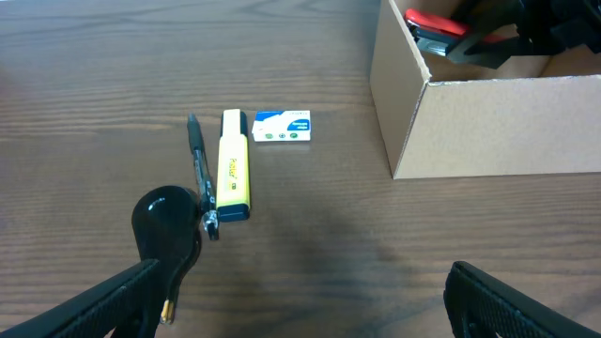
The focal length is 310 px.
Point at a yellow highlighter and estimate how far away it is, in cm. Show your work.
Position in the image: (232, 169)
Endpoints: (218, 165), (248, 165)
Size in pixels = 248 - 218 = 30 px
Real size ≈ 2.5 cm
Depth = focal length * real size / size in pixels = 310 * 2.5 / 30 = 25.8 cm
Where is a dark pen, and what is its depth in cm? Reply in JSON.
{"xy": [194, 135], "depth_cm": 28.3}
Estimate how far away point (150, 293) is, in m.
0.088
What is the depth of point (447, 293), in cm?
9.5
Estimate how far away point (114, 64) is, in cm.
37.7
